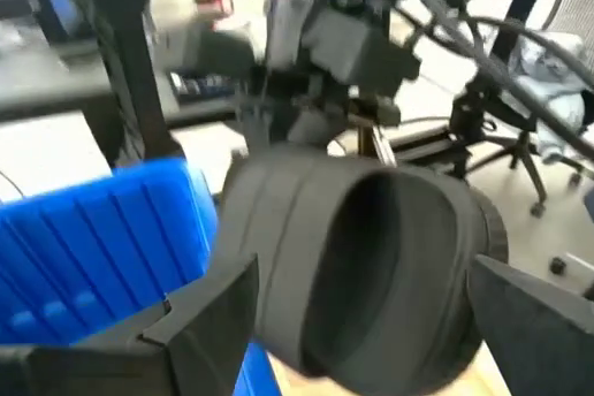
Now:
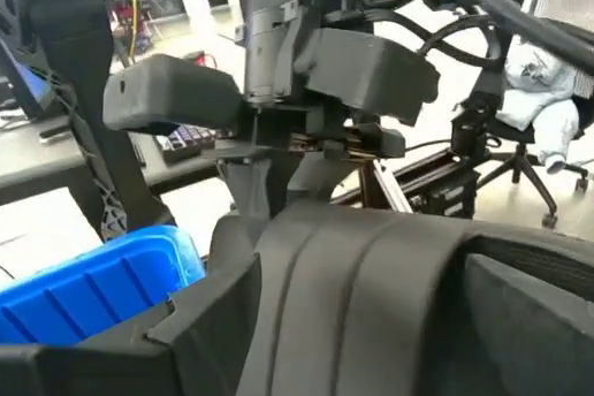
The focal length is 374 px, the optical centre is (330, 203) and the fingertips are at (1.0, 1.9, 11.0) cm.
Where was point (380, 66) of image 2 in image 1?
[363, 51]
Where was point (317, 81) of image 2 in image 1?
[317, 55]
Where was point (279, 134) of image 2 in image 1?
[285, 91]
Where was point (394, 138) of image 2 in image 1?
[388, 108]
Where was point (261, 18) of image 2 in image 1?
out of view
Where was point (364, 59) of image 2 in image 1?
[352, 44]
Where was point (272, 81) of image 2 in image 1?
[285, 49]
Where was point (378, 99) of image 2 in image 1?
[360, 76]
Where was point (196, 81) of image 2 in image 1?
[220, 45]
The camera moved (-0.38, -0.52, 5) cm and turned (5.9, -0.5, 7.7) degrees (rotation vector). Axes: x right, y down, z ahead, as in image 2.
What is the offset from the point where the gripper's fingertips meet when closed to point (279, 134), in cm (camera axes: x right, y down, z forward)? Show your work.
In image 1: (285, 91)
Lens distortion: small
With the camera's turn undone = (285, 91) rotated by (-5.9, 0.5, -7.7) degrees = (278, 138)
Parallax in y = 138 - 134 = 4 px, too small to triangulate
Estimated depth: about 20.3 cm
Right of the camera = (x - centre x) * depth / focal length = (279 - 330) * 20.3 / 374 = -2.8 cm
Down from the camera = (y - centre y) * depth / focal length = (134 - 203) * 20.3 / 374 = -3.7 cm
Offset = (right, down, depth) - fingertips = (-2.8, -3.7, 20.3) - (1.0, 1.9, 11.0) = (-3.8, -5.6, 9.3) cm
If I closed now, would that point be between the fingertips? no
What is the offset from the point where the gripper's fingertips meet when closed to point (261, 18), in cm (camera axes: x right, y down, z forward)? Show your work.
In image 1: out of view, so can't triangulate
Estimated depth: about 18.6 cm
Right of the camera = (x - centre x) * depth / focal length = (261 - 330) * 18.6 / 374 = -3.4 cm
Down from the camera = (y - centre y) * depth / focal length = (18 - 203) * 18.6 / 374 = -9.2 cm
Offset = (right, down, depth) - fingertips = (-3.4, -9.2, 18.6) - (1.0, 1.9, 11.0) = (-4.4, -11.1, 7.6) cm
If I closed now, would that point be between the fingertips? no
